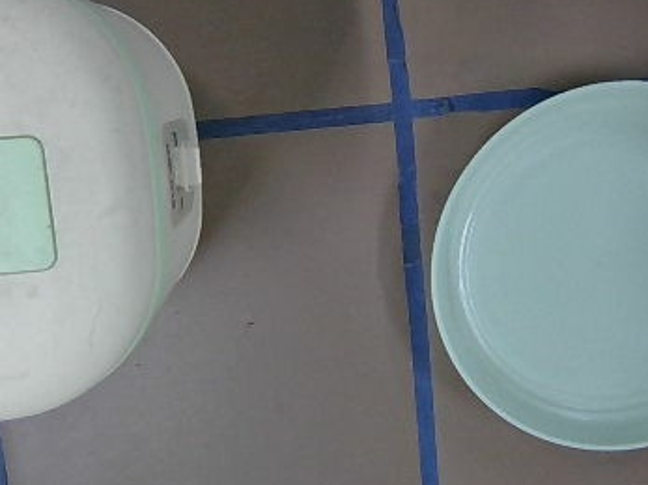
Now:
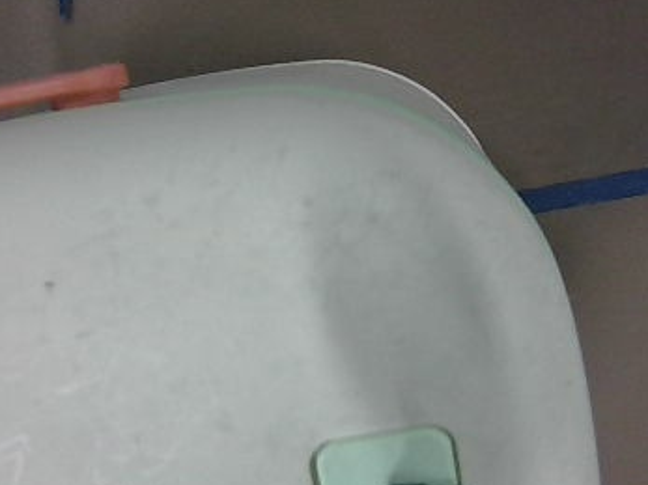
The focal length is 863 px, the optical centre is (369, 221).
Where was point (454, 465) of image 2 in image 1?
[42, 160]
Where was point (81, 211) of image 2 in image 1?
out of view
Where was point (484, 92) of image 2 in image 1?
[202, 45]
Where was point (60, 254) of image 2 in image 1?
out of view
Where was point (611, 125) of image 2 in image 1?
[288, 77]
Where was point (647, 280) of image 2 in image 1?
[312, 191]
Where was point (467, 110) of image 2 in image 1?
[190, 57]
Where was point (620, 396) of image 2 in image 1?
[292, 277]
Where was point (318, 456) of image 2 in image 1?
out of view
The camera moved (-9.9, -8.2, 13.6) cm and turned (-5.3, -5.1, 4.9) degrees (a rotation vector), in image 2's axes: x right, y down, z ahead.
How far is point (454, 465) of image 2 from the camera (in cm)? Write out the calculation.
Match in image 1: (42, 160)
Lens distortion: small
Corrected for the turn = (42, 160) rotated by (5.3, 5.1, -4.9) degrees = (117, 107)
Parallax in y = 107 - 465 = -358 px
Pixels from centre = 107 - 221 = -114 px
Depth = (focal length * move down - pixels from centre * move ahead) / parallax = (863 * (-8.2) - (-114) * 13.6) / (-358) = (-7076.6 - (-1550.4)) / (-358) = -5526.2 / (-358) = 15.4 cm
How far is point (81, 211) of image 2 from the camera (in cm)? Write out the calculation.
Match in image 1: out of view, so can't triangulate
Depth by eye ~ 14.7 cm
